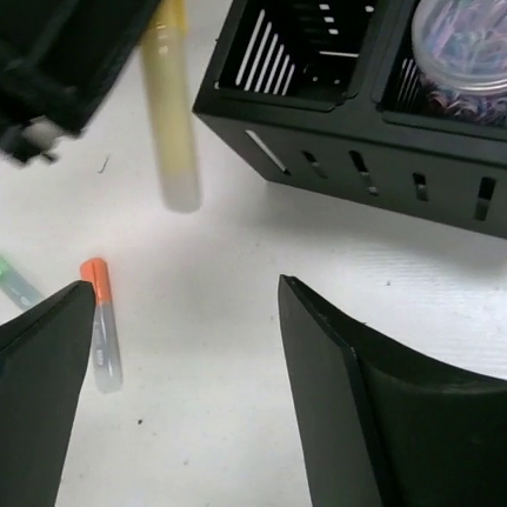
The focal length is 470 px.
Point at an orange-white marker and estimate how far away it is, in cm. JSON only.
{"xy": [102, 321], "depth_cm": 41.3}
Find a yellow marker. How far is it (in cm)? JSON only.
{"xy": [173, 119], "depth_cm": 19.3}
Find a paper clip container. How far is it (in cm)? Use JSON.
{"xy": [494, 7], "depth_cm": 19.6}
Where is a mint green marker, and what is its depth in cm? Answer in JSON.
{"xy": [7, 278], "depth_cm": 48.1}
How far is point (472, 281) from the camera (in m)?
0.299
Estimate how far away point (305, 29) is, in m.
0.311
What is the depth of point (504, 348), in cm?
28.3
